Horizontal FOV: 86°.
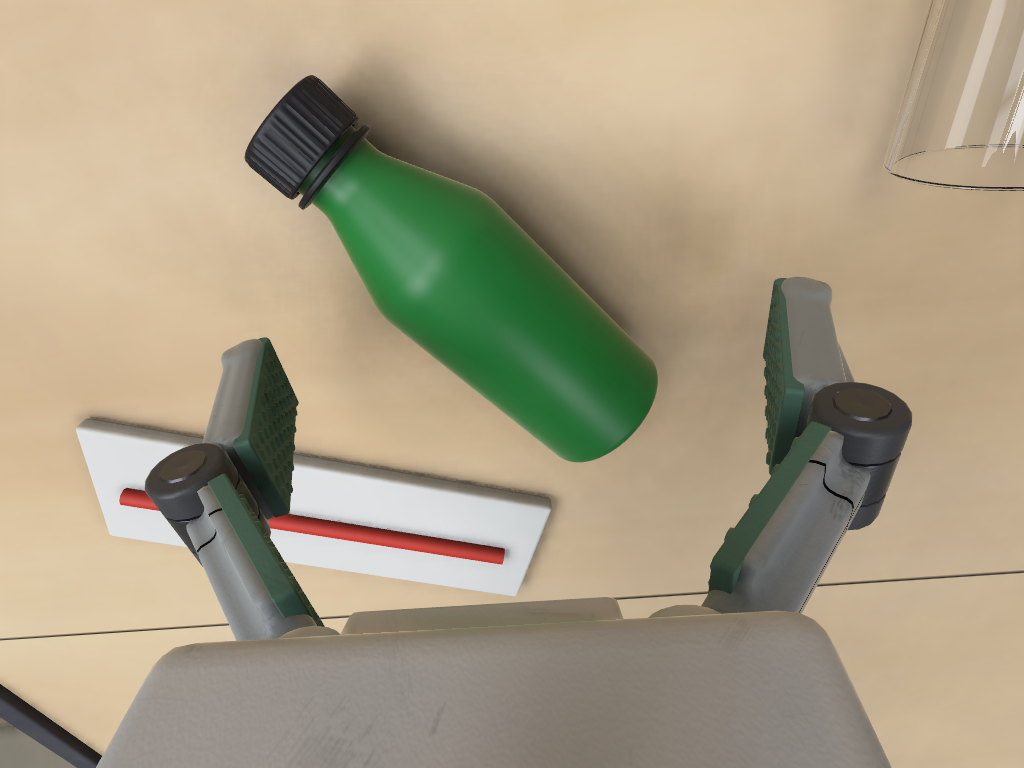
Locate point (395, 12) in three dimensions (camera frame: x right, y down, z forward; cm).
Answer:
(-3.0, -9.7, 14.3)

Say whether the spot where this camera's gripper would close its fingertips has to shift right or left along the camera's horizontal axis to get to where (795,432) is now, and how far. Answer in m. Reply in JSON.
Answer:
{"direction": "right", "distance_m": 0.057}

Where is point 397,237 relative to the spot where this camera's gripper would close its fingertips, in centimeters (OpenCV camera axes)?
(-3.0, -2.5, -2.1)

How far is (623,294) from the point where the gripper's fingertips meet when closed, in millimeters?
52

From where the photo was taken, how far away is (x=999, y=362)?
7.94 inches

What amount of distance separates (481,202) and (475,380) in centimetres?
4.9

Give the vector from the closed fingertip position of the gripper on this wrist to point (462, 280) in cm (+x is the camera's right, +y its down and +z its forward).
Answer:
(-1.4, -1.5, -1.9)

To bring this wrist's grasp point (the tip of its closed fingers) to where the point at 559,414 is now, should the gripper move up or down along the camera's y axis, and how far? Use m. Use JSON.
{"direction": "down", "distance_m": 0.020}

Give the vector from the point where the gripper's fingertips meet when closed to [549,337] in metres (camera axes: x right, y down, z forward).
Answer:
(0.009, -0.001, -0.007)

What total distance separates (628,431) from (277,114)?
125mm

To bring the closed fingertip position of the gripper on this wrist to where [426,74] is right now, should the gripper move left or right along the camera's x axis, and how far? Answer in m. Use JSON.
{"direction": "left", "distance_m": 0.025}

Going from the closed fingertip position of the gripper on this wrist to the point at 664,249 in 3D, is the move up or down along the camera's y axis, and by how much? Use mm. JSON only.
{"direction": "up", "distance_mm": 33}

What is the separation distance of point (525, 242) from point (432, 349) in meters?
0.04

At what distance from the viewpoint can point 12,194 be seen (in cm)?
17.3

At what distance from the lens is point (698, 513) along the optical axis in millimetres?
253

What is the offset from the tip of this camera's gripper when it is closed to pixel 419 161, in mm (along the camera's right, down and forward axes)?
(-29, -56, 7)

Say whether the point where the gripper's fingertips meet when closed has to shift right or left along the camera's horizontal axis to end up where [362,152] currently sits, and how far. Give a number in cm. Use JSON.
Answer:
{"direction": "left", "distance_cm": 3.9}

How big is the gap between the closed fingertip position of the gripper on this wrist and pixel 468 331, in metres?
0.02

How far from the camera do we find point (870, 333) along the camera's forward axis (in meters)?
0.20

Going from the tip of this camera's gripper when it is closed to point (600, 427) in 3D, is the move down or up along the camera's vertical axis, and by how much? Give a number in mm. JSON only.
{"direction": "down", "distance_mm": 24}
